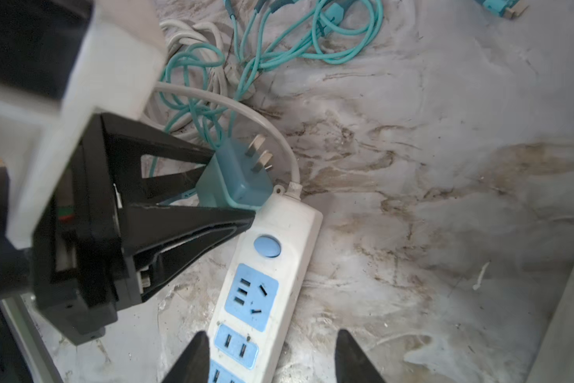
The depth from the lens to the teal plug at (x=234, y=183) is 15.6 cm.
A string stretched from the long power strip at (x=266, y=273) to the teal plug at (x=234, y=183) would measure 6.6 cm.
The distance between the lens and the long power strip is 18.3 cm.
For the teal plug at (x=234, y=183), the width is 4.4 cm.
